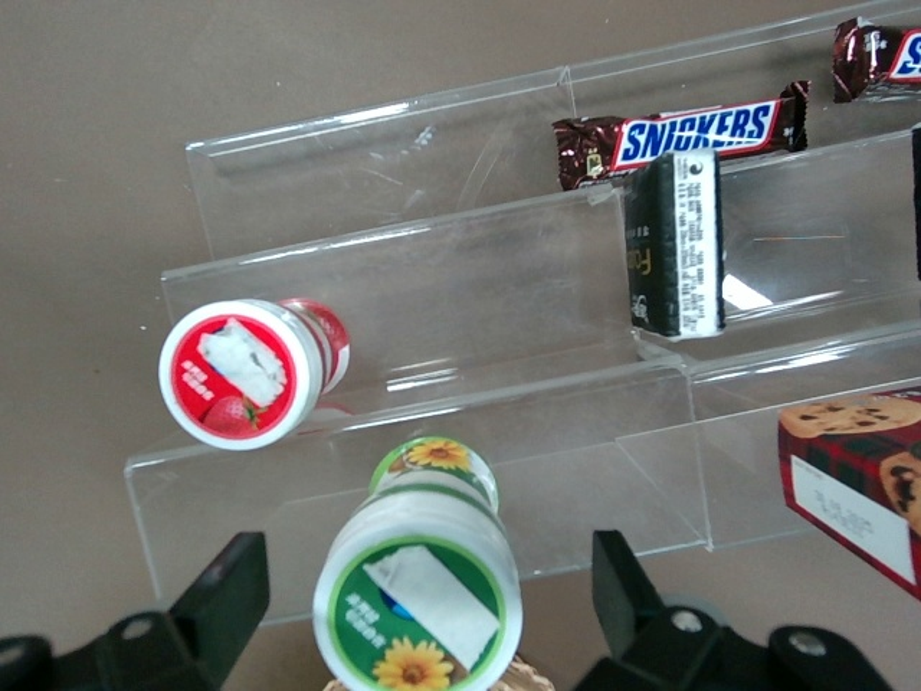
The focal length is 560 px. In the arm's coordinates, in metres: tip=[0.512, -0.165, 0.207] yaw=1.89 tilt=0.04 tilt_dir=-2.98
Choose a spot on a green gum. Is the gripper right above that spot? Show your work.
Green gum: pixel (416, 605)
Going straight down, the gripper lands at: (432, 536)
Error right in the image: about -0.004 m
Error up in the image: about -0.011 m
Image right, in the arm's axes = (cos(yaw), sin(yaw)) = (cos(1.89), sin(1.89)) = (-0.314, 0.949)
Image up, in the arm's axes = (-sin(yaw), cos(yaw)) = (-0.949, -0.314)
Move = error right * image right + error up * image up = -0.004 * (-0.314, 0.949) + (-0.011) * (-0.949, -0.314) = (0.012, 0.000) m
Goal = tip + move = (0.512, -0.165) + (0.012, 0.000) = (0.524, -0.165) m
Length of the move = sqrt(0.012^2 + 0.000^2) = 0.012 m
Lined up (within 0.02 m)? 0.012 < 0.02, so yes
